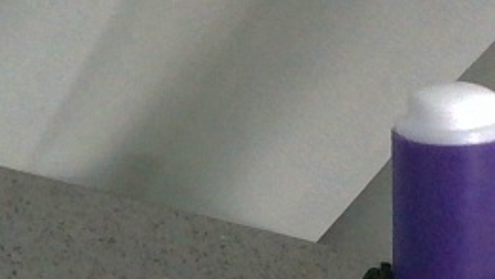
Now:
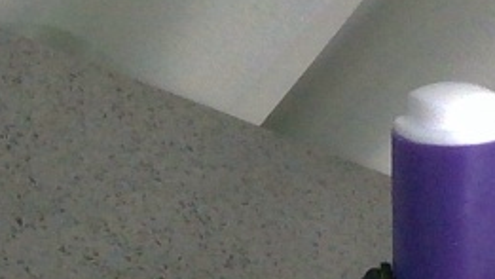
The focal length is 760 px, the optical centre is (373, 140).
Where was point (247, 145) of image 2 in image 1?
[306, 265]
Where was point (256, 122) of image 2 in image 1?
[314, 239]
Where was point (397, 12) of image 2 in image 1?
hidden
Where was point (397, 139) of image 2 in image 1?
moved
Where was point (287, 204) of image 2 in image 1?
out of view
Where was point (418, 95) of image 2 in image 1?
moved
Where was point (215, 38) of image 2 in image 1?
[276, 178]
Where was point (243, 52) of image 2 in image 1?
[301, 187]
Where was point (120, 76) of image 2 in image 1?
[195, 216]
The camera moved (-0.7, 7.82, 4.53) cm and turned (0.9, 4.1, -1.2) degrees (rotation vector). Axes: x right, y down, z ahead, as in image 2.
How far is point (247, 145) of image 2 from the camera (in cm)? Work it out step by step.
Same point in image 1: (306, 265)
Lens distortion: small
Corrected for the turn = (306, 265) rotated by (-0.9, -4.1, 1.2) degrees = (248, 276)
Disparity in y = 276 - 145 = 131 px
Pixels from centre = 276 - 140 = 136 px
Depth = (focal length * move down - pixels from centre * move ahead) / disparity = (760 * 7.82 - 136 * 4.53) / 131 = (5943.2 - 616.08) / 131 = 5327.12 / 131 = 40.7 cm
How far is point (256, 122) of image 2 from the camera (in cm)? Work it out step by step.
Same point in image 1: (314, 239)
Lens distortion: small
Corrected for the turn = (314, 239) rotated by (-0.9, -4.1, 1.2) degrees = (256, 250)
Disparity in y = 250 - 122 = 128 px
Pixels from centre = 250 - 140 = 110 px
Depth = (focal length * move down - pixels from centre * move ahead) / disparity = (760 * 7.82 - 110 * 4.53) / 128 = (5943.2 - 498.3) / 128 = 5444.9 / 128 = 42.5 cm
